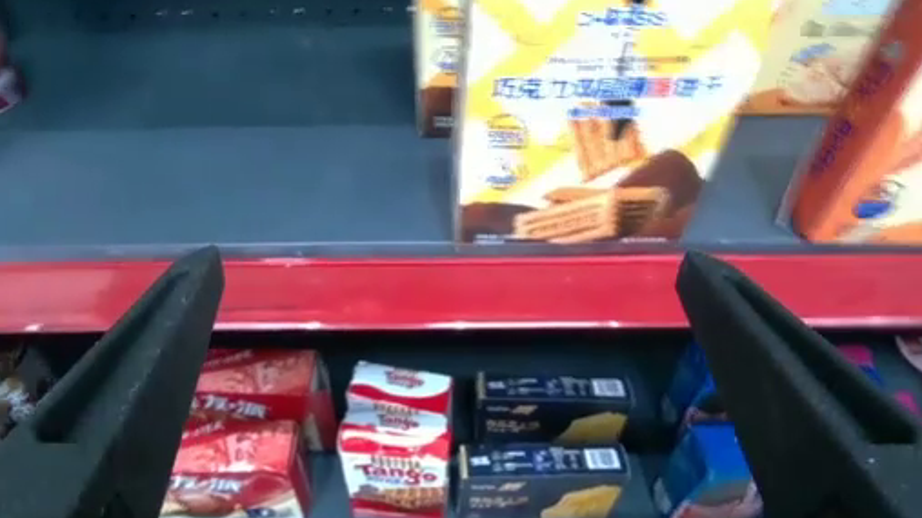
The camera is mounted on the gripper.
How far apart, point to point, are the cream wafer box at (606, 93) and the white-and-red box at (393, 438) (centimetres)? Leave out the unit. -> 38.9
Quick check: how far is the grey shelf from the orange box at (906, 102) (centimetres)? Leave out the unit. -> 36.6
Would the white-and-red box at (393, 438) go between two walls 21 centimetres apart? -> yes
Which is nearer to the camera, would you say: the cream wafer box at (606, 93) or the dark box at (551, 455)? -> cream wafer box
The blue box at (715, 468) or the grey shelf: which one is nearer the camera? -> grey shelf
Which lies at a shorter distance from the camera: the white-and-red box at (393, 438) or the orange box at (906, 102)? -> orange box
